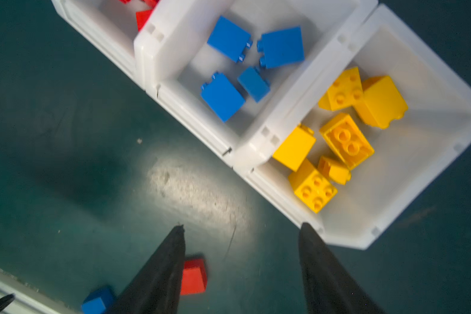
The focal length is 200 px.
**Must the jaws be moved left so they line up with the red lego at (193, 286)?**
Yep

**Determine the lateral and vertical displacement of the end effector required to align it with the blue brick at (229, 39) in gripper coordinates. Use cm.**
0.8 cm left, 7.2 cm up

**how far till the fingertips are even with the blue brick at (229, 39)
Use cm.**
17.0 cm

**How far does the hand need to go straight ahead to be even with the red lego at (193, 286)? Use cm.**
8.4 cm

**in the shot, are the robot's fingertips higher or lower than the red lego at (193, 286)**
Higher

